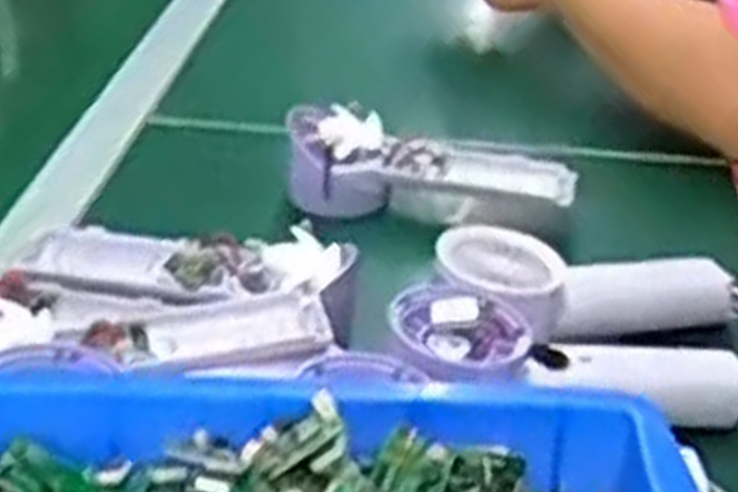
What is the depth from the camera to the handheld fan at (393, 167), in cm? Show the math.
Edges: (289, 160), (578, 177)
Real span across the line of sight ≈ 17.8 cm
Span in the image = √((578 − 289)² + (177 − 160)²) = 289 px
Focal length ≈ 1360 px
Depth = focal length × real span / span in the image = 1360 × 17.8 / 289 = 83.8 cm
